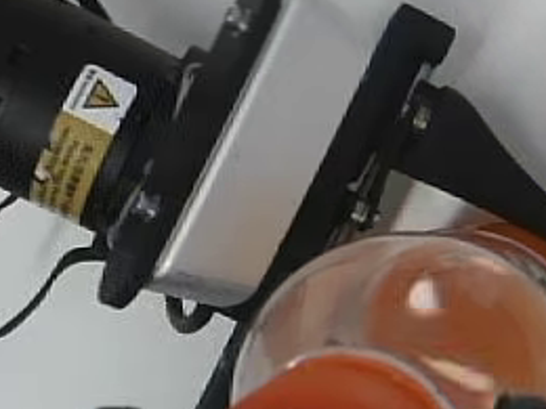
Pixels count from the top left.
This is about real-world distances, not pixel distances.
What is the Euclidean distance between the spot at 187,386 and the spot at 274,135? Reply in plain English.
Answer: It's about 18.4 cm.
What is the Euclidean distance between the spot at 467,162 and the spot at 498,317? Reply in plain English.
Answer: It's about 13.8 cm.
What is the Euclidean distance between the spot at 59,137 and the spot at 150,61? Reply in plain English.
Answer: It's about 3.2 cm.
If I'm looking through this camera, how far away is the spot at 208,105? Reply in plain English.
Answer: Estimated at 22.4 cm.
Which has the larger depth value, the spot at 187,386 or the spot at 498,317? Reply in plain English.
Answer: The spot at 187,386, by depth.
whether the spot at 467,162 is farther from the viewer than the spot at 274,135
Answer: Yes.
